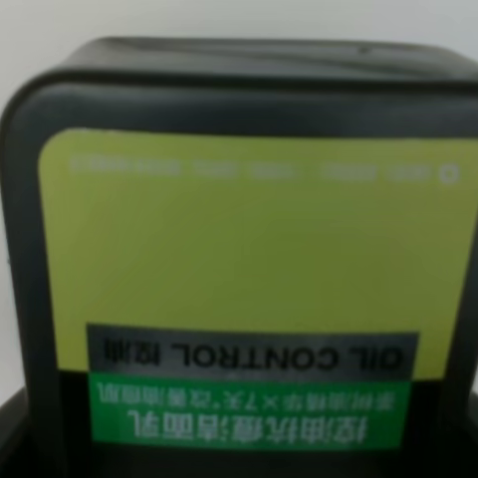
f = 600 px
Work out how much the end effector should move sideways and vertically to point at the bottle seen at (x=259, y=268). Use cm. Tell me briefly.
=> Shift 0.2 centimetres to the right and 4.2 centimetres up.
